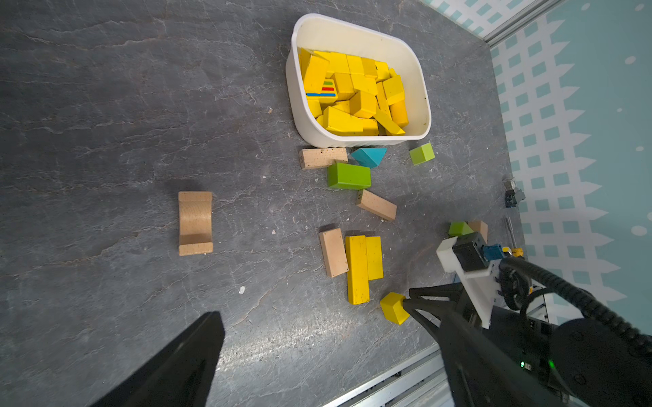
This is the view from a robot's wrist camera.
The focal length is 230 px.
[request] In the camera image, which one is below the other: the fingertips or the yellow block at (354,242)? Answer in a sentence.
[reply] The fingertips appear below the yellow block at (354,242) in the camera image.
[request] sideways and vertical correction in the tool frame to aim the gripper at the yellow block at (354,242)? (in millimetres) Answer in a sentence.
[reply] The in-plane displacement from the gripper axis to the yellow block at (354,242) amounts to 38 millimetres right and 117 millimetres down.
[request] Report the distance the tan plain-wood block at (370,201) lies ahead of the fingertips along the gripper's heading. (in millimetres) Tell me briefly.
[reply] About 257 millimetres along the axis.
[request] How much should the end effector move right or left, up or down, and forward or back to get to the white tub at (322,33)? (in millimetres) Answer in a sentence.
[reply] Move the gripper 8 millimetres left, 137 millimetres up and 324 millimetres forward.
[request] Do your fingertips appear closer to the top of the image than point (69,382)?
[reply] Yes.
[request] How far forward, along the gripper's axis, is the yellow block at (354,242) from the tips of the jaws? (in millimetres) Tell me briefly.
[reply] Approximately 208 millimetres.
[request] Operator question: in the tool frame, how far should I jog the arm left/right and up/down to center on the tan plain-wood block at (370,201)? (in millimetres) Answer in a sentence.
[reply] To center the tan plain-wood block at (370,201) on the tool axis, the gripper moves 66 millimetres right and 79 millimetres down.
